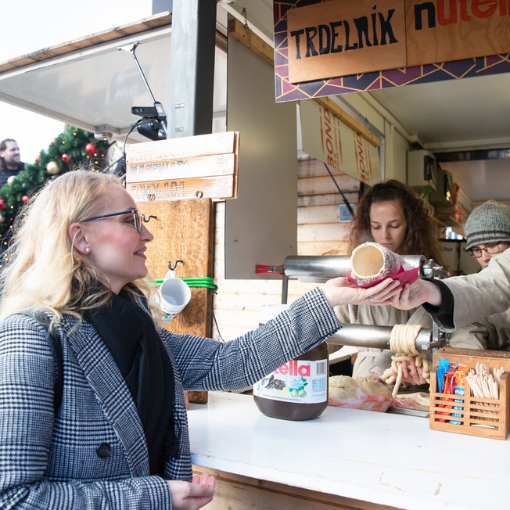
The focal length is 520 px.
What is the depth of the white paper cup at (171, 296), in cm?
196.1
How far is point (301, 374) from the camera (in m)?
1.648
